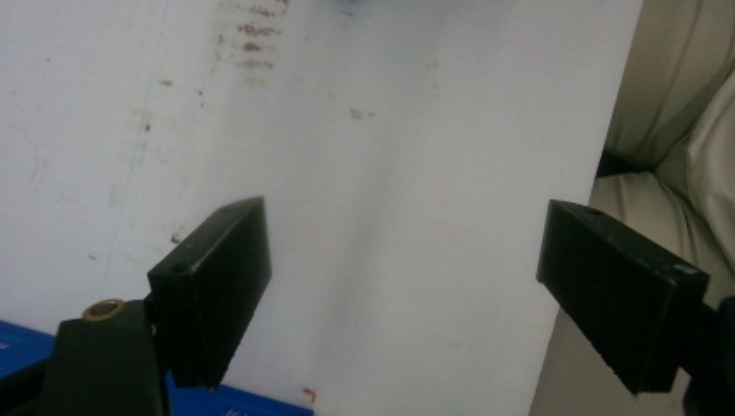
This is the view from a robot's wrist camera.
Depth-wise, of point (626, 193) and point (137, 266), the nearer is point (137, 266).
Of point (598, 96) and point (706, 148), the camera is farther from point (706, 148).
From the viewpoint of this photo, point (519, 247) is 24.7 centimeters away.
